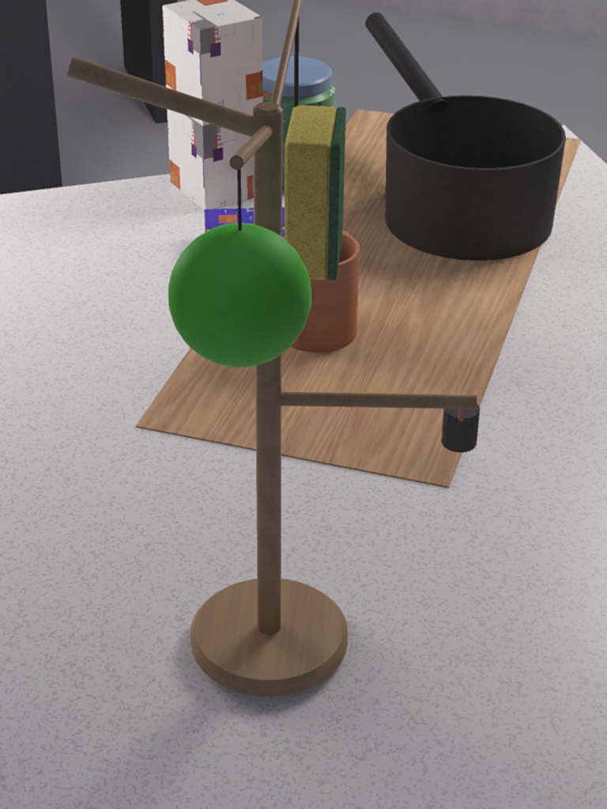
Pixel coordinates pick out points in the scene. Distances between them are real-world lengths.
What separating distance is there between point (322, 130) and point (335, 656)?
1.091 feet

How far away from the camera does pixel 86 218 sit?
1482 mm

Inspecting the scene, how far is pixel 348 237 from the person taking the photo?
127.7 centimetres

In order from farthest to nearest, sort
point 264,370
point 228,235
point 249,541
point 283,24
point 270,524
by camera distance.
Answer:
point 283,24 → point 249,541 → point 270,524 → point 264,370 → point 228,235

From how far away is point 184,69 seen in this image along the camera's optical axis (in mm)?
1443

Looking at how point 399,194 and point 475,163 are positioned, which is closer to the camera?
point 399,194

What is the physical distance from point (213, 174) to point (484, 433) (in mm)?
447

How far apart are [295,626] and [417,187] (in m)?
0.55

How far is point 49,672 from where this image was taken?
966mm

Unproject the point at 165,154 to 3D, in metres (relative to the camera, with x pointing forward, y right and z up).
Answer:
(3.295, -0.302, 0.547)

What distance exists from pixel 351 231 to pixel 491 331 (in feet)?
0.71

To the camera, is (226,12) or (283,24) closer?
(226,12)

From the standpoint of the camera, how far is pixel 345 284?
1.25 meters

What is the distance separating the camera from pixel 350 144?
1.62 metres

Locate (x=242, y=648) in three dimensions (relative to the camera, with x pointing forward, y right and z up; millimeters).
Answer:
(967, -39, -156)

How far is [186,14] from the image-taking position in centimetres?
142.2

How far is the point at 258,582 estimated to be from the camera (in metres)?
0.96
